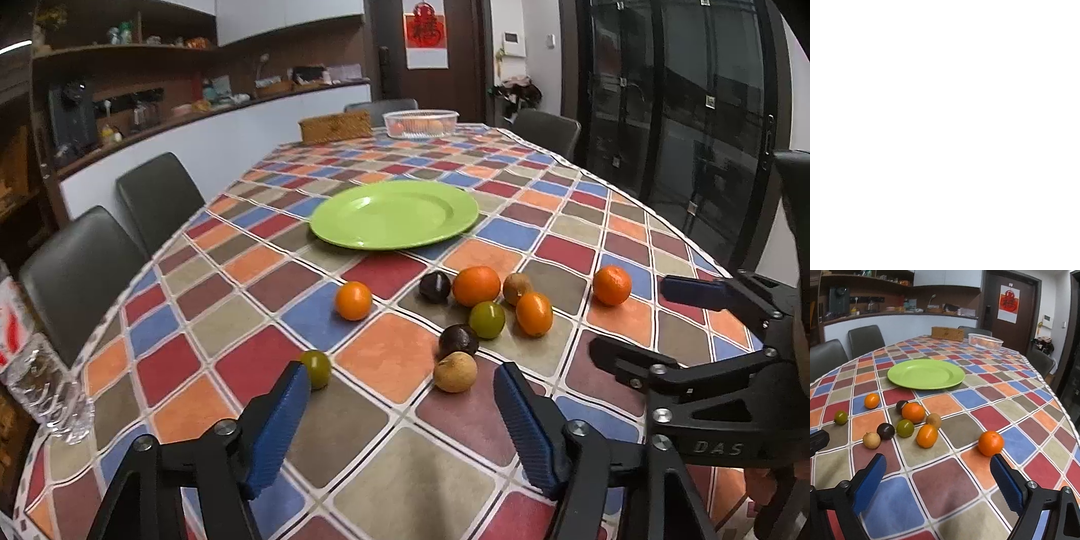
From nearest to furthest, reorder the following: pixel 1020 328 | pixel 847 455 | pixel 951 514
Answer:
pixel 951 514 → pixel 847 455 → pixel 1020 328

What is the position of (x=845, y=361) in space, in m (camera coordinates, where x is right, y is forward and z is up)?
(-0.670, 0.764, 0.308)

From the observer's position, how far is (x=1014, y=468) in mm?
180

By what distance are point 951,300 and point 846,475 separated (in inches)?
96.25

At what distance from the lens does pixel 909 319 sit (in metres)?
1.641

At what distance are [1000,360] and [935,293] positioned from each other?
1987 mm

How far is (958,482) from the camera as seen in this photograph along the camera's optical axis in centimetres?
15.9

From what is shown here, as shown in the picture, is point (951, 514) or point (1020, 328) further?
point (1020, 328)

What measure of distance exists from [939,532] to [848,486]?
0.365 feet

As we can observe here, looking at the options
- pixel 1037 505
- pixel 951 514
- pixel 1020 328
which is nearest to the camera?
pixel 1037 505

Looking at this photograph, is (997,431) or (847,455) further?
(997,431)

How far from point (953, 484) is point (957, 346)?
82.1 centimetres

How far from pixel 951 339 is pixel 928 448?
3.225ft

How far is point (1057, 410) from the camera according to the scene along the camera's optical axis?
1.110ft

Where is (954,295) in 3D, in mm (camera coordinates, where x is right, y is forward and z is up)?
(170, 1759, 1737)

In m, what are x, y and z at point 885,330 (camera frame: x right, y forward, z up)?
(-0.628, 1.277, 0.812)

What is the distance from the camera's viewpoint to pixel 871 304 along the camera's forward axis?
4.083 ft

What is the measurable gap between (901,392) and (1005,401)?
25.5 centimetres

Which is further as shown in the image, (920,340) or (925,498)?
(920,340)

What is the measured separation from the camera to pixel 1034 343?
1.766m

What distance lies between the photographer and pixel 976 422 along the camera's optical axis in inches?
10.24

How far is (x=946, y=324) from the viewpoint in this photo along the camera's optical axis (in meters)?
1.845

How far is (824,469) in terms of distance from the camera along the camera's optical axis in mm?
134
